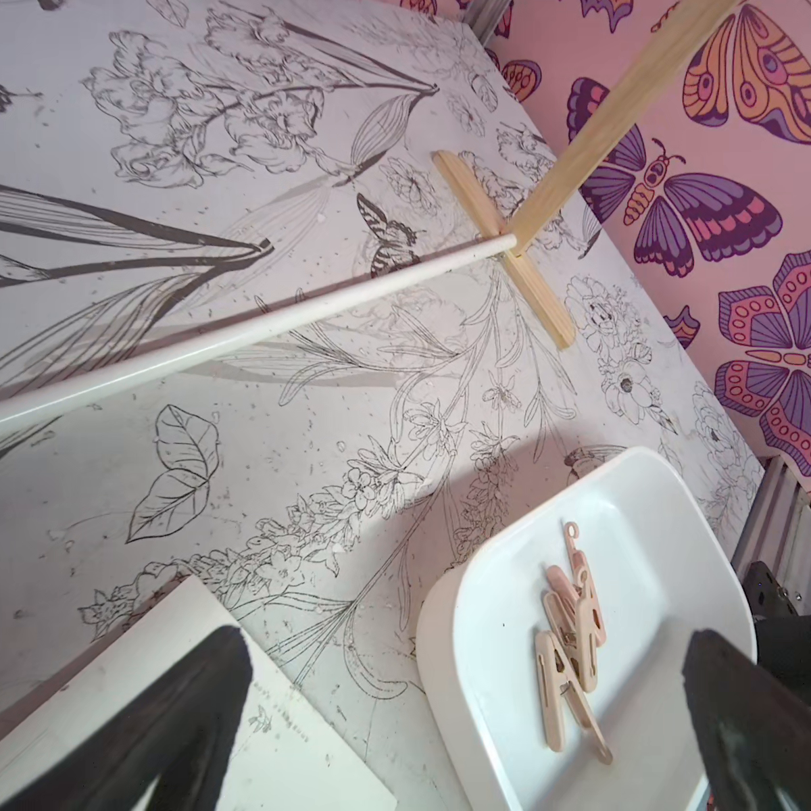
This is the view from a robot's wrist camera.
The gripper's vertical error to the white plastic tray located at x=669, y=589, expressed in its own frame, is 21.4 cm down.
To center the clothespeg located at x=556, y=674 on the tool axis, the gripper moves 5.3 cm right and 18.3 cm down.
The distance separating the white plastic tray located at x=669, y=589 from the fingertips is 33.8 cm.
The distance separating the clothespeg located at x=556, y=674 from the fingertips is 22.4 cm.
